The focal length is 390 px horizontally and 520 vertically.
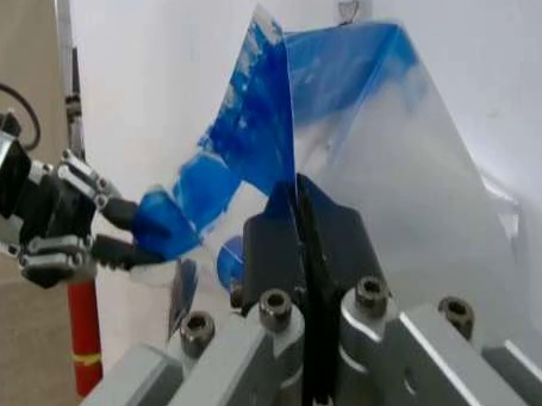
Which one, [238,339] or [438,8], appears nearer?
[238,339]

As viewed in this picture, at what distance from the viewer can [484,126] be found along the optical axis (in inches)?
12.24

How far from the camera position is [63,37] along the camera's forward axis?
196.2cm

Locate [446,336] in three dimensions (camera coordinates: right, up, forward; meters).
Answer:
(0.033, -0.019, 0.074)

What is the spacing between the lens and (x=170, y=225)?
0.994 feet

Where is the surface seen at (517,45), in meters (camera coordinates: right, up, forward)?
(0.181, 0.087, 0.290)

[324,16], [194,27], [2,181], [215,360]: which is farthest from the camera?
[194,27]

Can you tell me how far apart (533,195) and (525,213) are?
0.01 meters

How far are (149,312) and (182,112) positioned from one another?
1.092 feet

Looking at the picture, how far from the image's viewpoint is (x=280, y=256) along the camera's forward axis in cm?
10.5

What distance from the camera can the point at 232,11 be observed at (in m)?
0.50

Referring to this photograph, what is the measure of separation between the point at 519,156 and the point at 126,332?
0.81m

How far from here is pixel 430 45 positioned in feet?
1.09

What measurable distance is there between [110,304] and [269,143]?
896 millimetres

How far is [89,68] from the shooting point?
868 millimetres

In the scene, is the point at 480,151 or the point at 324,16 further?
the point at 324,16

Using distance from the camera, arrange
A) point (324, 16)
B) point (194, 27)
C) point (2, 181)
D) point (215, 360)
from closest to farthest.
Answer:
point (215, 360) < point (2, 181) < point (324, 16) < point (194, 27)

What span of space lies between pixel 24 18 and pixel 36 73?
0.20 metres

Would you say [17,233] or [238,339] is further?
[17,233]

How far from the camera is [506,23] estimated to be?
293 mm

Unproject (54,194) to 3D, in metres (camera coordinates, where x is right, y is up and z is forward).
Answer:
(-0.194, 0.006, 0.336)

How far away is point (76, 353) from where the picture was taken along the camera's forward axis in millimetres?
1055

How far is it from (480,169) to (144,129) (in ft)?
1.86
